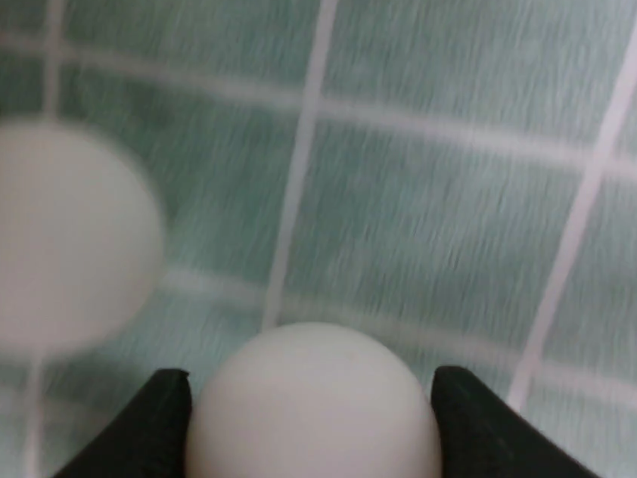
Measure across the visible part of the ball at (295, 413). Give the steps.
Actual span ≈ 3.7 cm
Opposite edges: (192, 413), (433, 413)
Span in pixels = 433 - 192 = 241 px
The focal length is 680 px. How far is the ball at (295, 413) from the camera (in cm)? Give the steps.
Distance = focal length × actual span / span in pixels = 680 × 3.7 / 241 = 10.4 cm
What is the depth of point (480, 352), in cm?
12.7
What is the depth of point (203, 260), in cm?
13.3
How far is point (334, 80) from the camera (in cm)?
11.8
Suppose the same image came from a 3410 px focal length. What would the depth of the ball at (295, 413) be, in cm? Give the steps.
Distance = focal length × actual span / span in pixels = 3410 × 3.7 / 241 = 52.4 cm
